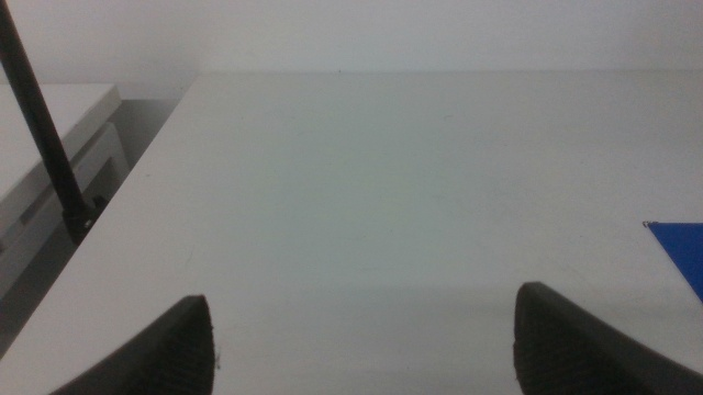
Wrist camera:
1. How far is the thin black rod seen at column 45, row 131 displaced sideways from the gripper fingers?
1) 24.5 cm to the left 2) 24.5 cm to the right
1) 24.5 cm to the left
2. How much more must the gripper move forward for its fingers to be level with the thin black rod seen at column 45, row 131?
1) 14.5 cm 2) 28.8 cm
2) 28.8 cm
